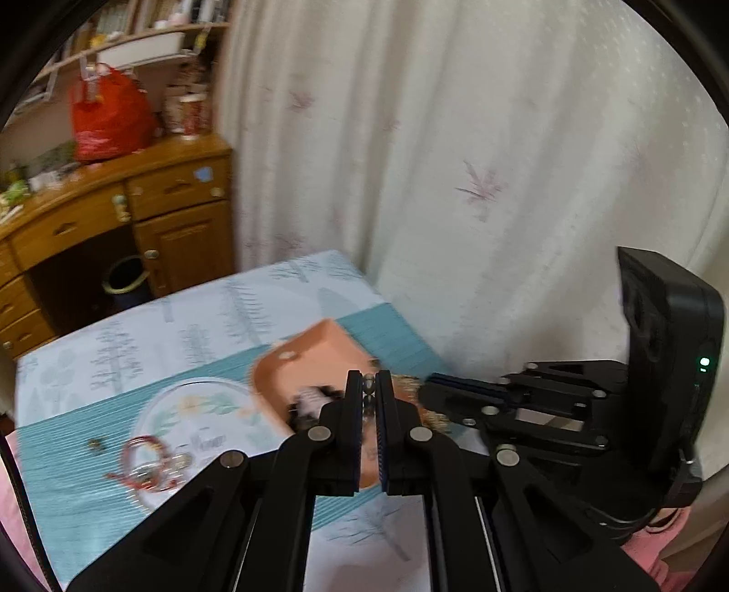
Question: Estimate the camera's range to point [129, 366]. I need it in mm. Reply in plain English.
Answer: In camera coordinates, point [129, 366] has a depth of 268 millimetres.

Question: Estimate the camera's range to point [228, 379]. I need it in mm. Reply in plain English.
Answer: In camera coordinates, point [228, 379] has a depth of 303 millimetres.

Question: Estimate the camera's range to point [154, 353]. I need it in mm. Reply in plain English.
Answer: In camera coordinates, point [154, 353] has a depth of 294 millimetres.

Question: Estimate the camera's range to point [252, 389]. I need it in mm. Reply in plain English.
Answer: In camera coordinates, point [252, 389] has a depth of 257 millimetres.

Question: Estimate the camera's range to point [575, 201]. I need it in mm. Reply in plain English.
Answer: In camera coordinates, point [575, 201] has a depth of 204 millimetres.

